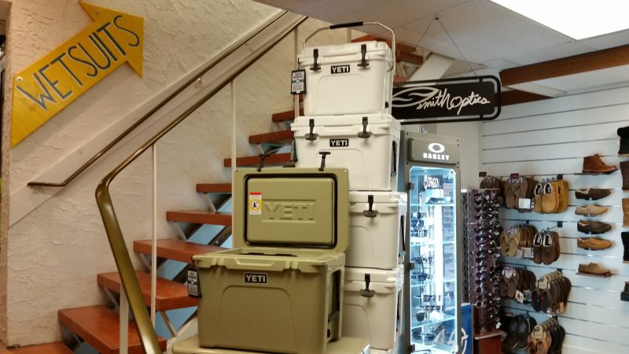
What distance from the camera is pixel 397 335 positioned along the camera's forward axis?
9.16 feet

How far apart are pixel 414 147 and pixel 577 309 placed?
3334 millimetres

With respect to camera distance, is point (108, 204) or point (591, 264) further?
point (591, 264)

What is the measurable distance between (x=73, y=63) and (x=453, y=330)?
3.57 metres

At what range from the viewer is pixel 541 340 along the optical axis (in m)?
5.13

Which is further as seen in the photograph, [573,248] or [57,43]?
[573,248]

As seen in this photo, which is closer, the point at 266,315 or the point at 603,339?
the point at 266,315

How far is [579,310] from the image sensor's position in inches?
207

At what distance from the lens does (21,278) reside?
10.5 feet

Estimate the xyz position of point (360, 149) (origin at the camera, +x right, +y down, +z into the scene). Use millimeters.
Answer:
(257, -156, 2676)

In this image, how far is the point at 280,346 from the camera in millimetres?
1984

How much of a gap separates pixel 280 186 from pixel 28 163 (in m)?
1.94

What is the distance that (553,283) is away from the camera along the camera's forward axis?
5.21 meters

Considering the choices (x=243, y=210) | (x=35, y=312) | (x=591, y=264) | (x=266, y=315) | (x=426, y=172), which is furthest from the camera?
(x=591, y=264)

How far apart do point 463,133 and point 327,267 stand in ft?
15.3

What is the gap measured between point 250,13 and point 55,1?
1741 millimetres

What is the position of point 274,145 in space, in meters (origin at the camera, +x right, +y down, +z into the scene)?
(-0.37, -0.30, 4.52)

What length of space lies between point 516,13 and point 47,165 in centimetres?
333

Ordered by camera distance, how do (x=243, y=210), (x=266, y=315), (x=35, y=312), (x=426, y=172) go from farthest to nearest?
1. (x=426, y=172)
2. (x=35, y=312)
3. (x=243, y=210)
4. (x=266, y=315)

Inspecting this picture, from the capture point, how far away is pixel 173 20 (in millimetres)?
4055

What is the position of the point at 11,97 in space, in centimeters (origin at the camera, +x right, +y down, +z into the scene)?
(-204, -53, 322)

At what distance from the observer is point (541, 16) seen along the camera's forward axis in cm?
323

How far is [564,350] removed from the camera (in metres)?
5.36
